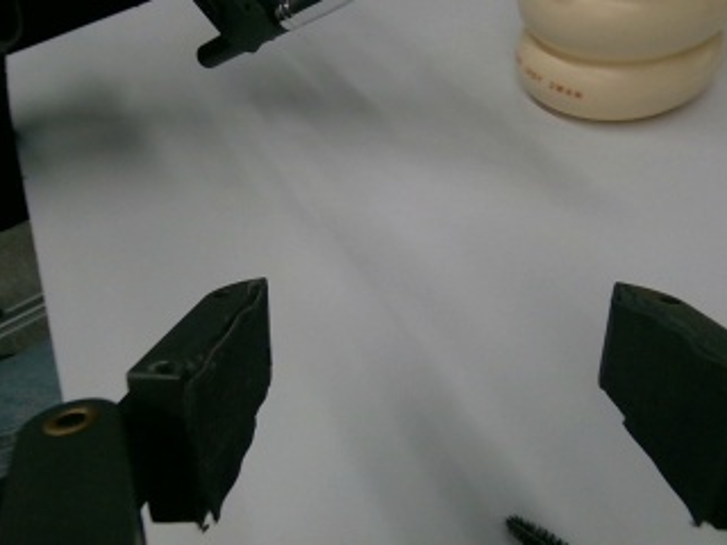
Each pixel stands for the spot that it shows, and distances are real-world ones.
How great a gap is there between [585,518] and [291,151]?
233mm

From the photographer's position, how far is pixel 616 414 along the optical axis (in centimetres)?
16.0

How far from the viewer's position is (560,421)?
0.536ft

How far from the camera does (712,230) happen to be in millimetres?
196

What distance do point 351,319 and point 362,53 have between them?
0.723 feet

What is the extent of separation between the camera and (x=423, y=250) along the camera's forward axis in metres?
0.222

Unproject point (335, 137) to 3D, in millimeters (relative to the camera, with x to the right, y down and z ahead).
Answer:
(-16, -79, 290)

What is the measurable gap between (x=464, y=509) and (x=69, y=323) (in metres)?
0.200

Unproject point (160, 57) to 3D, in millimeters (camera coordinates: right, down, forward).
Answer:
(-162, -172, 401)

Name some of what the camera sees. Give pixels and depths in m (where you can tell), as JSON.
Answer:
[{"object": "cream pot", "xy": [616, 57], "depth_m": 0.217}, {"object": "small dark screw", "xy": [537, 532]}]

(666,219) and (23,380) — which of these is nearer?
(666,219)

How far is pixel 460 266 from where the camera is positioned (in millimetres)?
213

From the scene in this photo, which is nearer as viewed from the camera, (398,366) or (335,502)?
(335,502)

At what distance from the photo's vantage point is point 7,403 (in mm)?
343

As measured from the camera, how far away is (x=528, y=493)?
152 millimetres

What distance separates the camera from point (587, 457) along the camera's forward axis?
15.5 cm

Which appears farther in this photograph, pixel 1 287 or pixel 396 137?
pixel 1 287

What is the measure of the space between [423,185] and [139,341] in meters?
0.153
